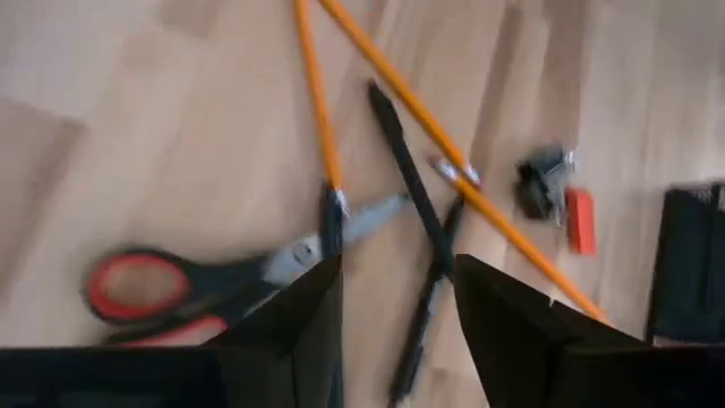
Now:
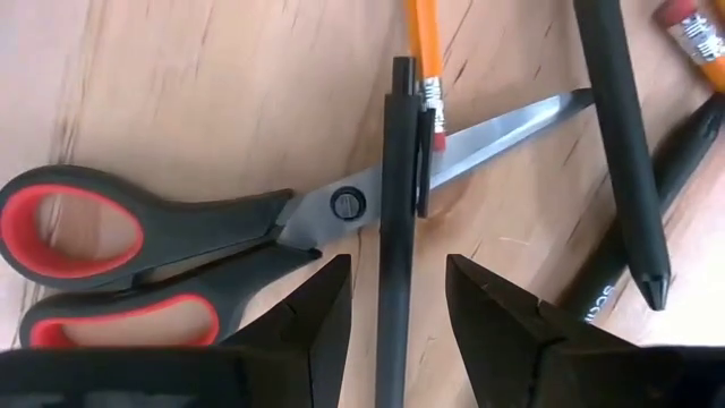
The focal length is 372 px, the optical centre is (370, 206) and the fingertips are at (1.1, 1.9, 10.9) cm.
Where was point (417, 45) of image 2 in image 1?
[330, 175]
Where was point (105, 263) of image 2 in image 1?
[152, 306]
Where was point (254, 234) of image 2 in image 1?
[248, 279]
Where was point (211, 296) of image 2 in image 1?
[219, 321]
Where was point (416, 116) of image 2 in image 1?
[334, 207]
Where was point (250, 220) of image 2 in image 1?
[247, 269]
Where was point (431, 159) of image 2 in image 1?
[342, 227]
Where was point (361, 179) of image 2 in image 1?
[308, 238]
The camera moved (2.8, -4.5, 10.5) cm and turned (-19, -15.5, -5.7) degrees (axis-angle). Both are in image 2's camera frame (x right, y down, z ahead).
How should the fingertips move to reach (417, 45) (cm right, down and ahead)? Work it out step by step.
In image 1: (330, 175)
Lens distortion: small
With the camera's turn undone = (330, 175) rotated by (19, 15.5, 5.7) degrees = (443, 42)
Parallax in x = 443 - 417 = 26 px
Pixels from centre = 443 - 370 = 73 px
Depth = (focal length * move right - pixels from centre * move ahead) / parallax = (372 * 2.8 - 73 * 10.5) / 26 = (1041.6 - 766.5) / 26 = 275.1 / 26 = 10.6 cm
Right of the camera = (x - centre x) * depth / focal length = (417 - 370) * 10.6 / 372 = 1.3 cm
Down from the camera = (y - centre y) * depth / focal length = (45 - 206) * 10.6 / 372 = -4.6 cm
Offset = (right, down, depth) - fingertips = (1.3, -4.6, 10.6) - (1.1, 1.9, 10.9) = (0.2, -6.5, -0.3) cm
Between the fingers? no
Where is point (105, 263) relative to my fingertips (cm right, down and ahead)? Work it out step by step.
In image 1: (152, 306)
Lens distortion: small
With the camera's turn undone = (152, 306) rotated by (19, 15.5, 5.7) degrees = (273, 161)
Parallax in x = 273 - 105 = 168 px
Pixels from centre = 273 - 370 = -97 px
Depth = (focal length * move right - pixels from centre * move ahead) / parallax = (372 * 2.8 - (-97) * 10.5) / 168 = (1041.6 - (-1018.5)) / 168 = 2060.1 / 168 = 12.3 cm
Right of the camera = (x - centre x) * depth / focal length = (105 - 370) * 12.3 / 372 = -8.8 cm
Down from the camera = (y - centre y) * depth / focal length = (263 - 206) * 12.3 / 372 = 1.9 cm
Offset = (right, down, depth) - fingertips = (-8.8, 1.9, 12.3) - (1.1, 1.9, 10.9) = (-9.9, 0.0, 1.4) cm
Between the fingers? no
